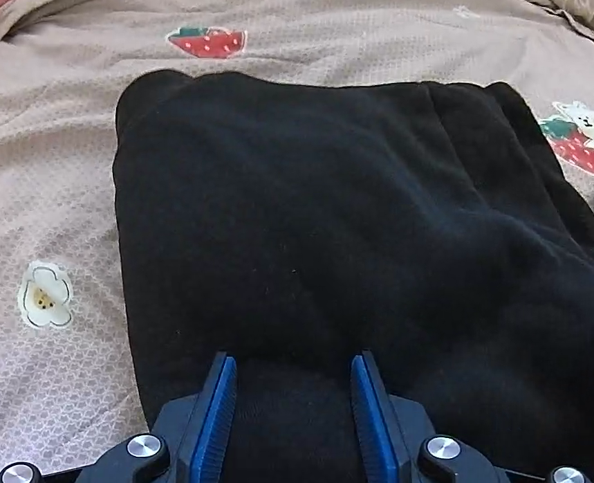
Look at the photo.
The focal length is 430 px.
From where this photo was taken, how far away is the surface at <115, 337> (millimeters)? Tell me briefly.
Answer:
From where the picture was taken, the surface at <115, 337> is about 163 mm away.
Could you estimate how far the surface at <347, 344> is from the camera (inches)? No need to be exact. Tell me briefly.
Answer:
The surface at <347, 344> appears at a camera distance of 5 in.
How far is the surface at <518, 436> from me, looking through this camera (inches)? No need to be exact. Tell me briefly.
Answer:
The range from the camera to the surface at <518, 436> is 4 in.
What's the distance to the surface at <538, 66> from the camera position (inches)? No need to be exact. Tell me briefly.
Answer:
Looking through the camera, the surface at <538, 66> is about 13 in away.
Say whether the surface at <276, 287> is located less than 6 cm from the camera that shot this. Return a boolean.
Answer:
false
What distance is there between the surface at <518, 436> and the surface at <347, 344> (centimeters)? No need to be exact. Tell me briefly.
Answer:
Between the surface at <518, 436> and the surface at <347, 344>, the distance is 6 cm.
